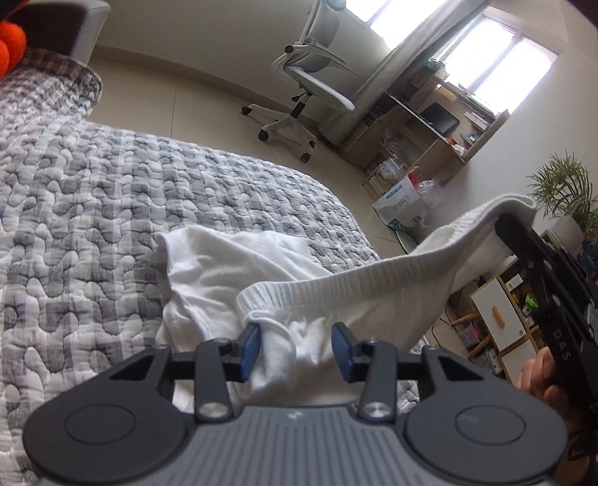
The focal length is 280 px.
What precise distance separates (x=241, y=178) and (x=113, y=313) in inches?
9.37

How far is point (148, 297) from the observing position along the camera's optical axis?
0.179 meters

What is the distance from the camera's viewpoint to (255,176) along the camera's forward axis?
0.364 meters

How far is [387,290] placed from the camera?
159 mm

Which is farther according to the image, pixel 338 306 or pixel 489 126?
pixel 489 126

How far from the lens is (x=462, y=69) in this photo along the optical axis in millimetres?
1693

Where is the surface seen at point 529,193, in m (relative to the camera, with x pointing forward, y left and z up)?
(1.246, -1.474, 0.438)

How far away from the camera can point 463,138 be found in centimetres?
166.2

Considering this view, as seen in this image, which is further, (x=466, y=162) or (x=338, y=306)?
(x=466, y=162)

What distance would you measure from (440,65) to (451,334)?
2210mm

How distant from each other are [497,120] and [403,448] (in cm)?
222.0

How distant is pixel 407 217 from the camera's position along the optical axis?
1713 millimetres

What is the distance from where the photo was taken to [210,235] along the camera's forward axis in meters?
0.204

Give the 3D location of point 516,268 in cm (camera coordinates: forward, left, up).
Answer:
(118.4, -122.9, -2.7)

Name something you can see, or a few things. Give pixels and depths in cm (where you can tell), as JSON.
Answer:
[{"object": "white garment", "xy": [231, 270], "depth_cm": 19.2}, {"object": "plant", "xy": [564, 186]}, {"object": "grey quilted bed cover", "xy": [93, 194], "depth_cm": 19.4}, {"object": "office chair", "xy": [307, 73]}]

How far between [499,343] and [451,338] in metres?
0.297

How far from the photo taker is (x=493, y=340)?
1.211 meters

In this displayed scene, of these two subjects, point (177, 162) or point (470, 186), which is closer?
point (177, 162)
